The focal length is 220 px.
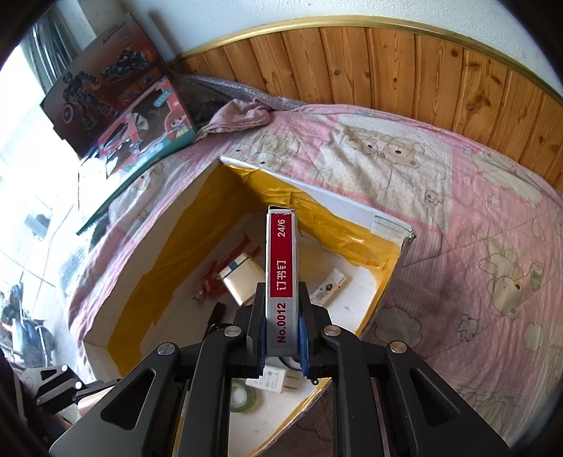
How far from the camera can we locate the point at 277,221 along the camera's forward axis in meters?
0.11

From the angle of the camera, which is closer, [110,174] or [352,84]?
[352,84]

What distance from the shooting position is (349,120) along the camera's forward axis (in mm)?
402

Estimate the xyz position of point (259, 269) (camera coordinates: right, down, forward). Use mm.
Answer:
(-21, 40, 241)

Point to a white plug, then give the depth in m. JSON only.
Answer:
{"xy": [274, 381], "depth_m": 0.193}

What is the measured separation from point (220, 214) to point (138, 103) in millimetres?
552

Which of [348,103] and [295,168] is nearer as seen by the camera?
[295,168]

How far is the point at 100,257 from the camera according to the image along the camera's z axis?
1.269 ft

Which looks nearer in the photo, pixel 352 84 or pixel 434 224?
pixel 434 224

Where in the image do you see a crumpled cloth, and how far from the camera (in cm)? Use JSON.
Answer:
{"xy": [239, 120], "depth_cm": 45.2}

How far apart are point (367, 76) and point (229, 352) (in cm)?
48.4

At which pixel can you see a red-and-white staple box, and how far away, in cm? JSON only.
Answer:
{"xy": [280, 246], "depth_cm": 10.4}

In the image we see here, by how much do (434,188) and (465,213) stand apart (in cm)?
6.6

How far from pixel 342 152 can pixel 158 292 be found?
0.37 m

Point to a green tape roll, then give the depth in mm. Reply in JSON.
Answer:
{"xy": [243, 396], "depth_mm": 206}

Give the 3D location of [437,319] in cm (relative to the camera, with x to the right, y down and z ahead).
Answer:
(18.8, 10.2, 19.3)

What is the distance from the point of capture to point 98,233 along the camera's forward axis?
44.2 centimetres

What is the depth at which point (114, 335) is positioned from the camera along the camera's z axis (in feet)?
0.66

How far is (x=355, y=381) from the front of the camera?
52 millimetres

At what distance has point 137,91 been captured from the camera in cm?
47.9

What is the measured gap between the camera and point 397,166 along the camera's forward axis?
0.32 m
